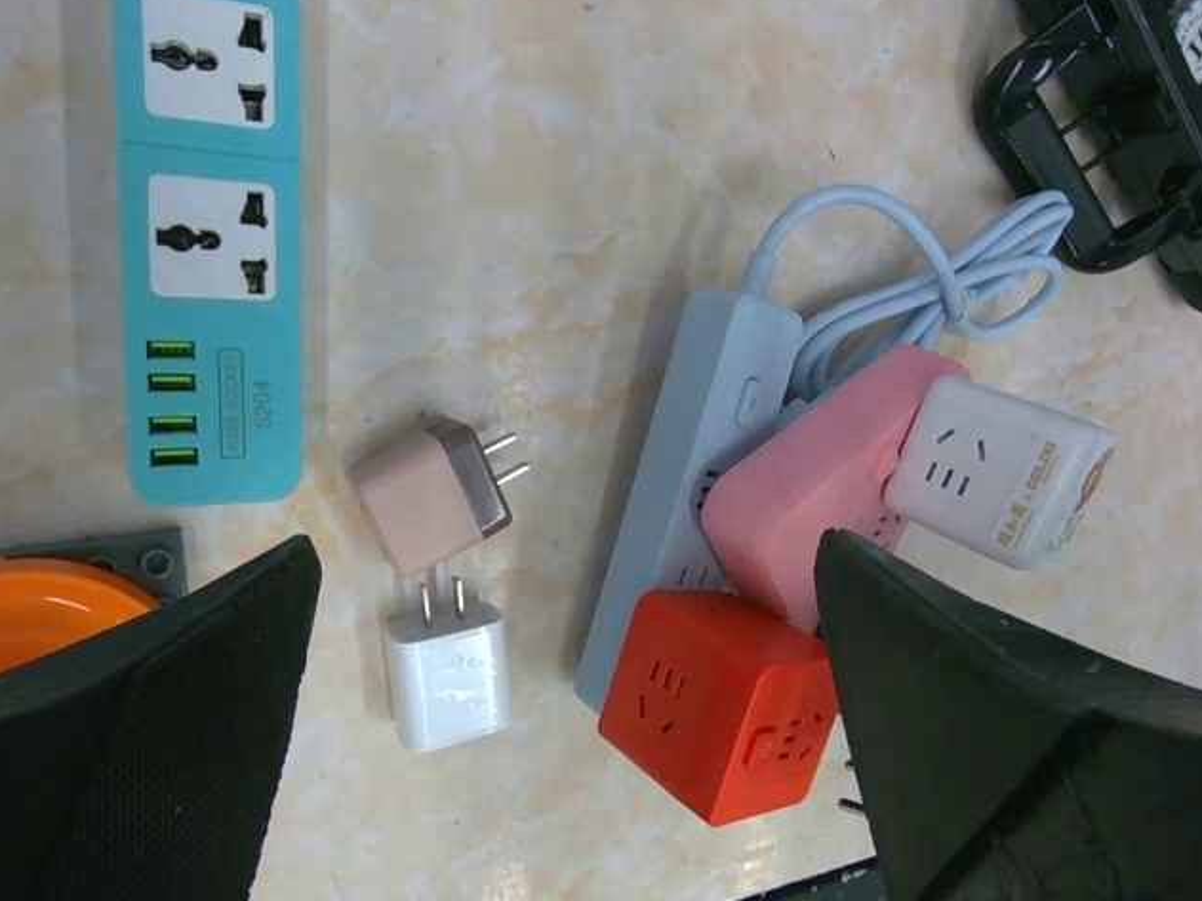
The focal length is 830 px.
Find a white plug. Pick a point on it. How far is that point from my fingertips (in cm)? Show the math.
Where the fingertips would meet: pixel (571, 551), depth ≈ 14.9 cm
White plug: pixel (1004, 461), depth ≈ 28.9 cm
Forward = object depth - fingertip depth = 28.9 - 14.9 = 14.0 cm
Right of the fingertips ≈ 15.3 cm
Down from the fingertips ≈ -1.3 cm
Straight-line distance = √(forward² + right² + down²) = √(14.0² + 15.3² + (-1.3)²) = 20.8 cm
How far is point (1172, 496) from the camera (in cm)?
52.6
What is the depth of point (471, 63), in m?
0.29
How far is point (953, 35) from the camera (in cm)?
38.9
